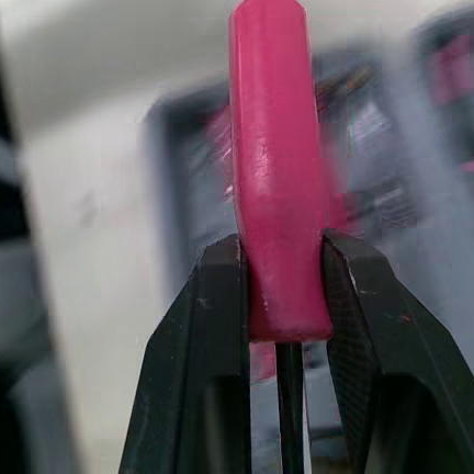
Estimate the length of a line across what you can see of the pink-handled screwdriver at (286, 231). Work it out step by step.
Physical size ~ 1.8 cm
Endpoints: (240, 235), (322, 229)
Size in the image = sqrt((322 - 240)**2 + (235 - 229)**2) = 82 px
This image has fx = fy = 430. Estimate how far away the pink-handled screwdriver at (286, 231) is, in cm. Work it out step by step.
Distance from the camera = focal length * physical size / size in the image = 430 * 1.8 / 82 = 9.4 cm
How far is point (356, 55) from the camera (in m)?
0.21
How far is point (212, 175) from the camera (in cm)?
20.9
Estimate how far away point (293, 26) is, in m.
0.10
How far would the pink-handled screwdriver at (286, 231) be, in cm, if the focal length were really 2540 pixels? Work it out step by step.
Distance from the camera = focal length * physical size / size in the image = 2540 * 1.8 / 82 = 55.8 cm
